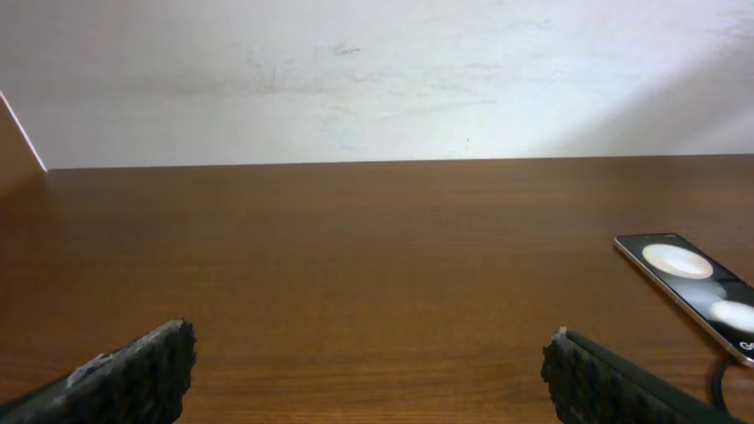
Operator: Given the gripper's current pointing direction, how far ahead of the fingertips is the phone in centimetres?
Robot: 19.3
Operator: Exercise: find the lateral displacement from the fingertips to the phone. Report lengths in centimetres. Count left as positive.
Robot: -29.1
